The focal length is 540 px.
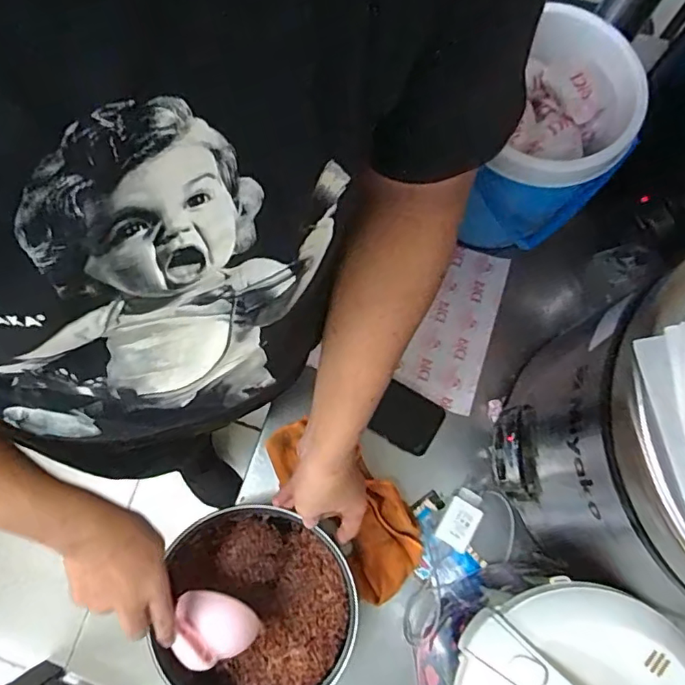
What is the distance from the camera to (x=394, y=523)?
27.18 inches

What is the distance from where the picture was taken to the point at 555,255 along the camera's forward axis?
2.922 feet

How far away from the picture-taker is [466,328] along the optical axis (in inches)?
32.05

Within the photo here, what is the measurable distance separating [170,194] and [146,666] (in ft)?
4.866

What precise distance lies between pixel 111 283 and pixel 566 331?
77.9 cm

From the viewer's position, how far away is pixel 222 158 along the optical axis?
23.2 centimetres

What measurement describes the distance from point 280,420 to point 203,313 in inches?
16.91

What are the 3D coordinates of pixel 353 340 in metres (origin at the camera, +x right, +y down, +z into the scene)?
(0.007, 0.000, 0.487)

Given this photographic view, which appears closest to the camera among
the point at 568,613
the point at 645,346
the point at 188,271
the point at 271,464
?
the point at 188,271

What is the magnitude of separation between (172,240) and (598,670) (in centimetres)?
52.4

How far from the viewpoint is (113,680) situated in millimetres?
1280

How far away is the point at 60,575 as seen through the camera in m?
1.415

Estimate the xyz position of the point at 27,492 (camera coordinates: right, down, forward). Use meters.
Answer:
(-0.268, 0.127, 0.433)

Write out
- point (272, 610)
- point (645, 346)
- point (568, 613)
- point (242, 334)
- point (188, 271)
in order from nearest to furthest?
point (188, 271) < point (242, 334) < point (645, 346) < point (568, 613) < point (272, 610)

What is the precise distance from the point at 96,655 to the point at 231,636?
1035mm

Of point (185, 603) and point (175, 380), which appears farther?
point (185, 603)

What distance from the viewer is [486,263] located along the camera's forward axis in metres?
0.839

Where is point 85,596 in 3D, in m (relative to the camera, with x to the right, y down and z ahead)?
(-0.239, 0.236, 0.470)

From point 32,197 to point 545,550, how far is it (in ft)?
2.202

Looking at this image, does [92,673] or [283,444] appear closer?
[283,444]

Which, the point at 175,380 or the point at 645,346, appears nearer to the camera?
the point at 175,380

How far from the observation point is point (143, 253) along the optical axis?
0.832 ft

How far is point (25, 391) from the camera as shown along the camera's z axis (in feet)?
1.173
